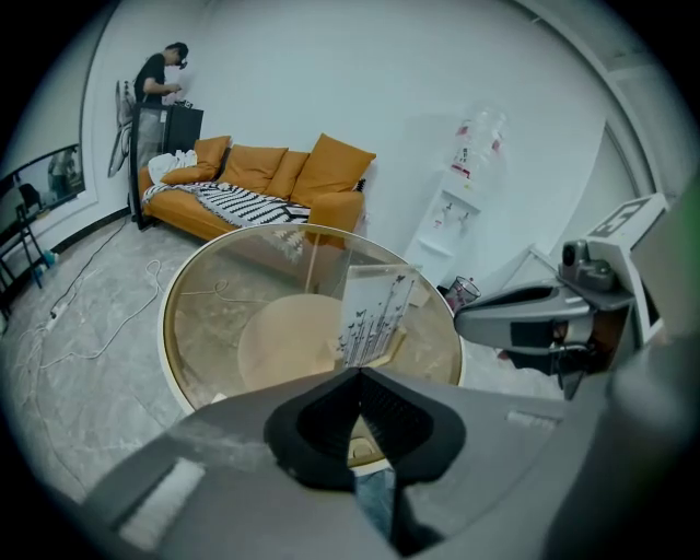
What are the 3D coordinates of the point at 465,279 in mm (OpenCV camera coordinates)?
(858, -17, 1117)

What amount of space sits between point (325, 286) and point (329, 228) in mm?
243

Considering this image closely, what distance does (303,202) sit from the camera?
2.868 ft

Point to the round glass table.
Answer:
(181, 301)

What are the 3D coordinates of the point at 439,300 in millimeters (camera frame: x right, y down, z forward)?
(231, 50, 411)

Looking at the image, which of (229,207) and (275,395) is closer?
(275,395)

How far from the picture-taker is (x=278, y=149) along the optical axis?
0.85 metres

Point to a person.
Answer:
(158, 93)

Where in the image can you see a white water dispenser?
[465,186]

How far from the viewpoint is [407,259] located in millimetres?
896

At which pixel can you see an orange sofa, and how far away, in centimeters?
(273, 175), 87.7 centimeters

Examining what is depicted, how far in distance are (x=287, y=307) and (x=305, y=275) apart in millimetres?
164

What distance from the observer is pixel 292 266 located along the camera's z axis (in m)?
0.61

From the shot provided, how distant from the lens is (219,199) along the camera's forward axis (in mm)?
677

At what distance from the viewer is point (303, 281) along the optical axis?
0.66 metres

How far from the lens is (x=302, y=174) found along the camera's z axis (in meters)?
0.87

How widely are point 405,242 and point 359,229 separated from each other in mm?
345

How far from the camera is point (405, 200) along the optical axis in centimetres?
98.7

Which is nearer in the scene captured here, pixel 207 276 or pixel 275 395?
pixel 275 395

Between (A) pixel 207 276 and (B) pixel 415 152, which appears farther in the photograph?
(B) pixel 415 152

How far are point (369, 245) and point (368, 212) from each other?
64.3cm
